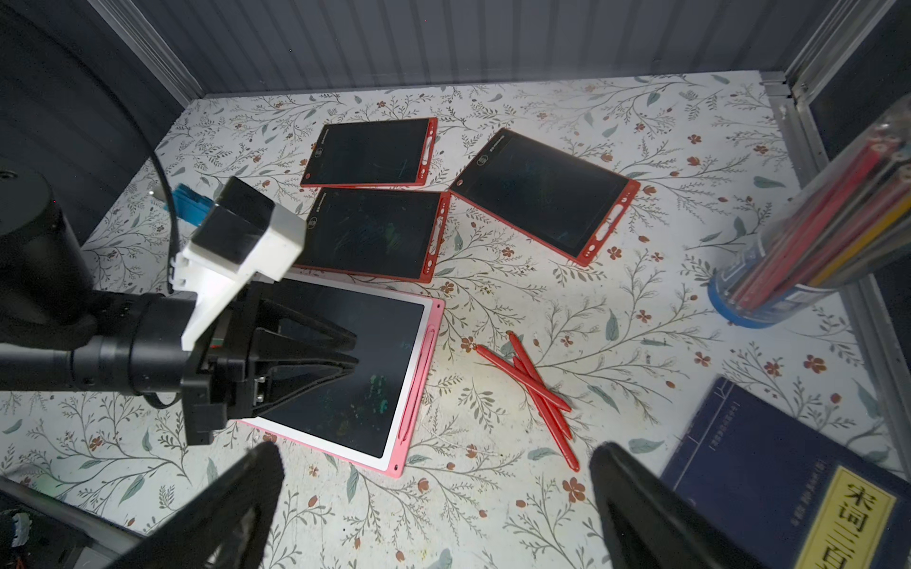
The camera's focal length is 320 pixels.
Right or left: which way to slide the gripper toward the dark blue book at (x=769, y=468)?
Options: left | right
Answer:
right
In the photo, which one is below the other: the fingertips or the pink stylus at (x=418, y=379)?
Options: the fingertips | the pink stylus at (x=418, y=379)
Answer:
the fingertips
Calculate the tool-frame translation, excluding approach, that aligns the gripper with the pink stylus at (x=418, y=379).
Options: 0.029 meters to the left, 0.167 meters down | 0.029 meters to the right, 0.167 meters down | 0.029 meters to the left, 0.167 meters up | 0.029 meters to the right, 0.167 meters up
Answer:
0.029 meters to the left, 0.167 meters down
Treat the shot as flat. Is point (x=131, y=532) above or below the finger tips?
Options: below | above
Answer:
below
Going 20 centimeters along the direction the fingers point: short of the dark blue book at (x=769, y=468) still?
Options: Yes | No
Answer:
No
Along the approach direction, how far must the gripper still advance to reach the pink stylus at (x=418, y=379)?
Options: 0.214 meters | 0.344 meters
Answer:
0.214 meters
